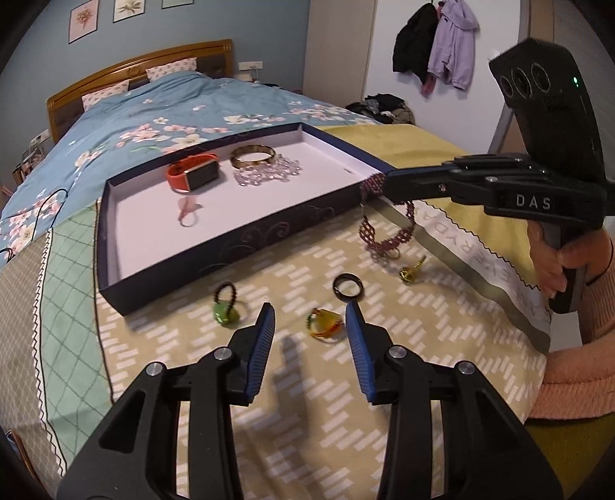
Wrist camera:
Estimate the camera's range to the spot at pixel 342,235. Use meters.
0.204m.
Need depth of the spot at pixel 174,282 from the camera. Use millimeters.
144mm.
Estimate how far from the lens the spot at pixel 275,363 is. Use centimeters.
12.4cm.
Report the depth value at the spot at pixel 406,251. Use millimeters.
198mm.
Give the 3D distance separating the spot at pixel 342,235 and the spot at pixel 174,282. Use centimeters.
14.1cm.
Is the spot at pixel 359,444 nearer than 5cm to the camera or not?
No.
